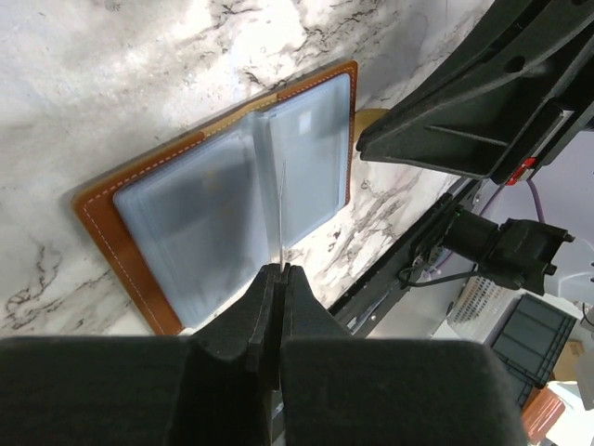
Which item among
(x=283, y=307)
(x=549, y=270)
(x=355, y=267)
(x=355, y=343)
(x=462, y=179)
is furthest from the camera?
(x=462, y=179)

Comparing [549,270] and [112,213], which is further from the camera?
[549,270]

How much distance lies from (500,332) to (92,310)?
2.851 meters

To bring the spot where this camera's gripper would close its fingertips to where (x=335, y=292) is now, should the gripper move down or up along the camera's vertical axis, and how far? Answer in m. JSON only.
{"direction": "down", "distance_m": 0.044}

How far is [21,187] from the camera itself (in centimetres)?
11.7

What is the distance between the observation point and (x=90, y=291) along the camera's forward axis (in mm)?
153

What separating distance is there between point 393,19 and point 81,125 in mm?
191

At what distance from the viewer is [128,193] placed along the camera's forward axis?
0.437 ft

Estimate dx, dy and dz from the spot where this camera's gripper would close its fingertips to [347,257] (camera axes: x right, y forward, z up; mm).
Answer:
(50, 187, -9)

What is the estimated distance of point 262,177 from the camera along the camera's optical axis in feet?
0.604

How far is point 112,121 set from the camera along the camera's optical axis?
128mm

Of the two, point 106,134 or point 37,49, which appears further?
point 106,134

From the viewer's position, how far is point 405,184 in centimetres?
35.9

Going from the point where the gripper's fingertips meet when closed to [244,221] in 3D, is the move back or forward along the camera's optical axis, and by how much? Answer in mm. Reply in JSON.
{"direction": "forward", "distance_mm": 39}

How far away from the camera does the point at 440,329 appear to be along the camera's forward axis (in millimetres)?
1038

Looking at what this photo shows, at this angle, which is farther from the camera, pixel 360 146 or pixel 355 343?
pixel 360 146

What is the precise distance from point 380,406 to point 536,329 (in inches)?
118.39

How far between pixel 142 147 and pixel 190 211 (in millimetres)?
32

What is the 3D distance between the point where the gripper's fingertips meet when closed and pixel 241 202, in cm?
4.9

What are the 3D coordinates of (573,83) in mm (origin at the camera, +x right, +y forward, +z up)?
(134, 177, 71)

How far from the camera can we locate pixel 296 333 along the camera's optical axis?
0.079 meters

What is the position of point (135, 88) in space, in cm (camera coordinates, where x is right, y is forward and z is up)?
(-5.9, 12.9, 5.0)

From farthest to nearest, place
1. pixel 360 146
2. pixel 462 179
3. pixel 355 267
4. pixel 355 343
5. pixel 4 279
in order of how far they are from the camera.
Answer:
pixel 462 179
pixel 355 267
pixel 360 146
pixel 4 279
pixel 355 343

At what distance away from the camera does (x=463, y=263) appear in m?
0.737

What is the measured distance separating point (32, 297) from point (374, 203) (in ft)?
0.848

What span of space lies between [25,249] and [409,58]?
0.253 meters

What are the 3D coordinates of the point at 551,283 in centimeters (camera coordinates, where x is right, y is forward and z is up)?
(28.9, 41.3, -6.4)
